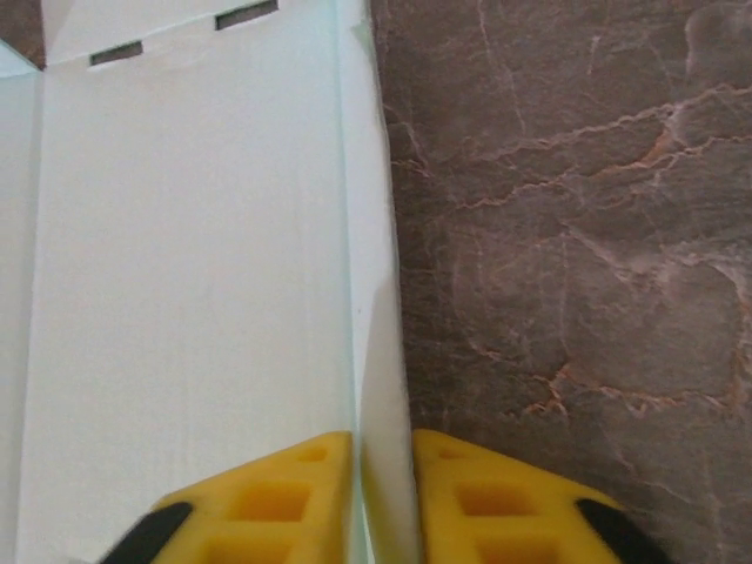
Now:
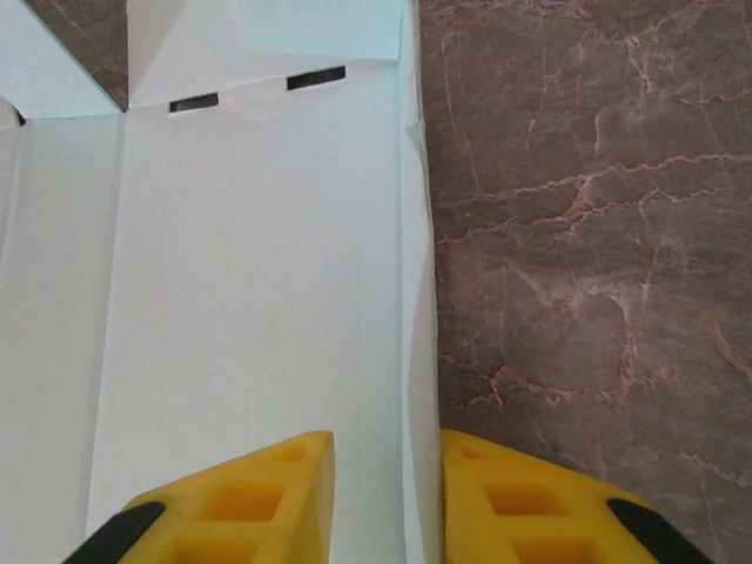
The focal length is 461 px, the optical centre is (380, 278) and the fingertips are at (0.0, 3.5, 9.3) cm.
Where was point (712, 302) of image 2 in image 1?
out of view
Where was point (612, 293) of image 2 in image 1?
[718, 261]
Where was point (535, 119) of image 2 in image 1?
[599, 35]
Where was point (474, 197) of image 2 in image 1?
[519, 144]
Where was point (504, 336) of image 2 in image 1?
[566, 324]
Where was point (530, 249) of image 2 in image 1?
[598, 208]
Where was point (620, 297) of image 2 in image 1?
[731, 267]
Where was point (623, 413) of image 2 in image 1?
[741, 426]
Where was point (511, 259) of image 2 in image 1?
[573, 221]
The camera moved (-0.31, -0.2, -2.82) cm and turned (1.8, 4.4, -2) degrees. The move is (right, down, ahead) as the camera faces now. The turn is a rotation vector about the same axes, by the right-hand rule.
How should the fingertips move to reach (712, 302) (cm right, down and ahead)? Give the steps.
In image 1: out of view, so can't triangulate
Estimated depth ≈ 11.4 cm
Right of the camera = (x - centre x) * depth / focal length = (712 - 380) * 11.4 / 461 = 8.2 cm
Down from the camera = (y - centre y) * depth / focal length = (302 - 278) * 11.4 / 461 = 0.6 cm
Offset = (right, down, depth) - fingertips = (8.2, 0.6, 11.4) - (0.0, 3.5, 9.3) = (8.2, -2.9, 2.1) cm
Would closing now pinch that exact spot? no
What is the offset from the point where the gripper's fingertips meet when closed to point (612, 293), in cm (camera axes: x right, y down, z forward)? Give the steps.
In image 1: (718, 261)
Lens distortion: small
With the camera's turn undone = (718, 261) rotated by (-1.8, -4.4, 2) degrees = (666, 287)
Shift in x = 666 - 612 = 54 px
Pixels from centre = 666 - 380 = 286 px
Depth = (focal length * move right - pixels from centre * move ahead) / shift = (461 * (-0.31) - 286 * (-2.82)) / 54 = (-142.91 - (-806.52)) / 54 = 663.61 / 54 = 12.3 cm
Right of the camera = (x - centre x) * depth / focal length = (612 - 380) * 12.3 / 461 = 6.2 cm
Down from the camera = (y - centre y) * depth / focal length = (293 - 278) * 12.3 / 461 = 0.4 cm
Offset = (right, down, depth) - fingertips = (6.2, 0.4, 12.3) - (0.0, 3.5, 9.3) = (6.2, -3.1, 3.0) cm
Would closing now pinch that exact spot? no
